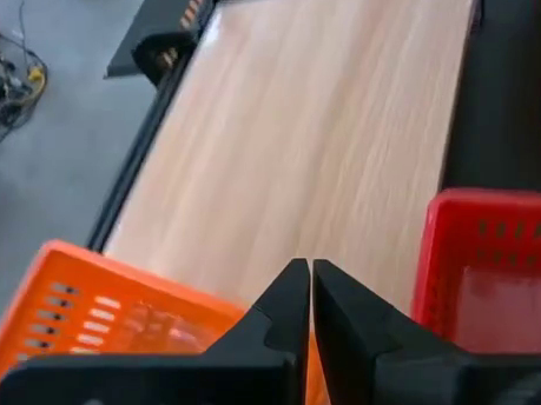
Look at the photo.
Depth reading at the red basket at x=533, y=292? A rough figure will do.
7 inches.

When you look at this picture and think about how far things are from the camera, which would you say is nearer, the surface at x=20, y=25 or the orange basket at x=97, y=329?
The orange basket at x=97, y=329.

At what distance from the camera does the surface at x=87, y=44 appear? A rough figure will do.
95 inches.

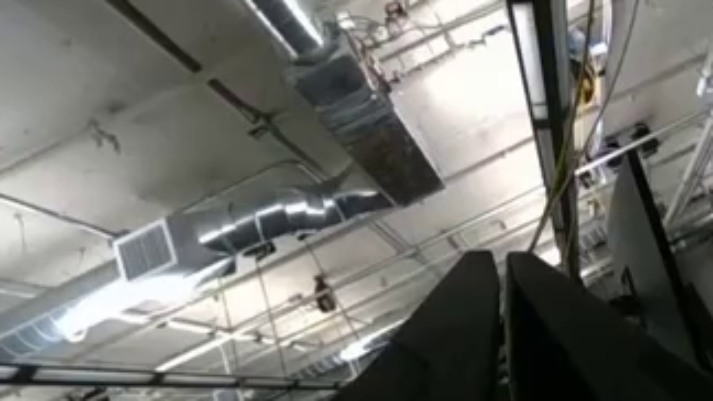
Depth reading at the ceiling at x=412, y=250? A rough figure will do.
158 inches.

When you look at this picture and think about how far things are from the camera, which would you say is nearer, the surface at x=119, y=124 or the surface at x=177, y=333?
The surface at x=119, y=124.

At what distance from the camera does the surface at x=71, y=225 appear? A rough figure will do.
105 inches.

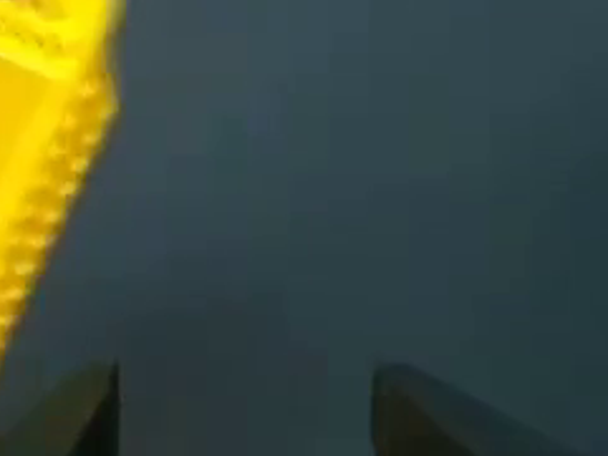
Depth reading at the surface at x=230, y=442? A rough figure will do.
11 inches.

When you look at this picture and think about how far things are from the camera, which would you say is nearer, the surface at x=415, y=361 or the surface at x=160, y=46?
The surface at x=415, y=361.

At what distance from the camera does the surface at x=467, y=165 appear? A rough figure will do.
13 inches.

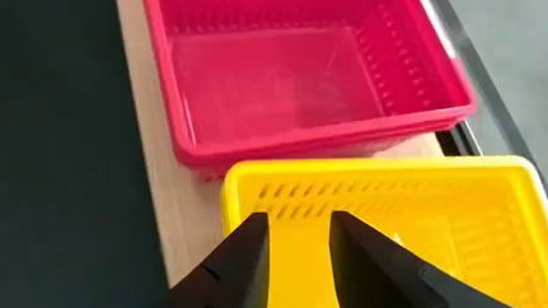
Depth reading at the yellow basket at x=463, y=231? A rough figure will do.
9 inches.

When you look at this picture and think about how far things are from the camera, which would you say is nearer, the surface at x=216, y=144 or the surface at x=518, y=105?
The surface at x=216, y=144.

At what distance from the camera does the surface at x=57, y=278 appear? A rough figure will do.
9 inches.

